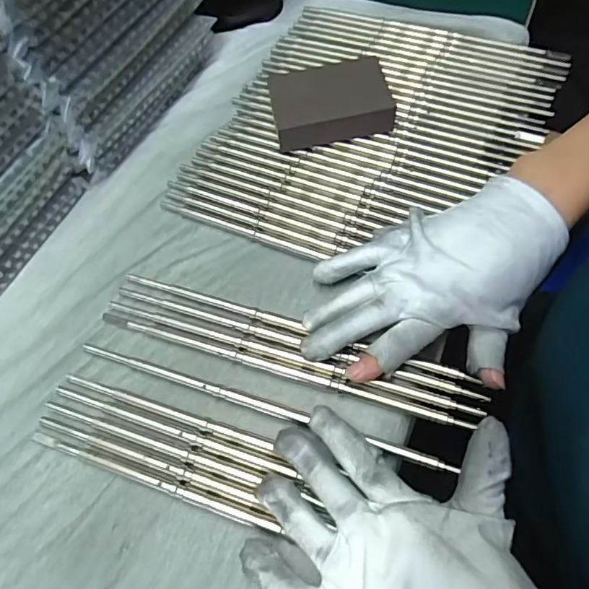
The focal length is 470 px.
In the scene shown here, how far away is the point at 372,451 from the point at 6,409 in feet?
0.799

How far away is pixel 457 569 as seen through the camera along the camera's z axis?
20.6cm

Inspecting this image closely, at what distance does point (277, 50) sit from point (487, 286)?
1.115 feet

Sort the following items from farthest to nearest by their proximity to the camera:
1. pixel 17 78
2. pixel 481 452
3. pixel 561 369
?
pixel 17 78
pixel 561 369
pixel 481 452

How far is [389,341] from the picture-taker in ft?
0.926

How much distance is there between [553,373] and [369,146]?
0.745ft

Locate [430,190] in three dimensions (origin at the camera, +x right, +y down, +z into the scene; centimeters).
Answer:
(10.6, -8.1, 36.2)

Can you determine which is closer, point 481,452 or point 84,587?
point 481,452

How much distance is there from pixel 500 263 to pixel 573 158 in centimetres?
8.1

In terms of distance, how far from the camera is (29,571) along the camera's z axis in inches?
10.41

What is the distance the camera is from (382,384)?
291mm

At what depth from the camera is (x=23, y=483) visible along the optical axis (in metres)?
0.288

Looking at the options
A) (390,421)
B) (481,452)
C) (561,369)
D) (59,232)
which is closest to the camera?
(481,452)

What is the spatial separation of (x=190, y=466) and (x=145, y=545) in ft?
0.157

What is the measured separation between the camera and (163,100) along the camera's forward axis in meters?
0.443

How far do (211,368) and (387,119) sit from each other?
243mm

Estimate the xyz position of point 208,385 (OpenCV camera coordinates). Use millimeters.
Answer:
(-56, 59, 303)

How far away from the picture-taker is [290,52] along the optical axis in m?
0.466

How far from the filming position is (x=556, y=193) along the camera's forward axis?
0.269 meters

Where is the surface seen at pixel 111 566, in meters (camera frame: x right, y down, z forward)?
(-0.103, 0.153, 0.261)

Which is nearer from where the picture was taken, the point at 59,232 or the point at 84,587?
the point at 84,587

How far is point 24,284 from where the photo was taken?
0.364m

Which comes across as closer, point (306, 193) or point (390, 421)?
point (390, 421)
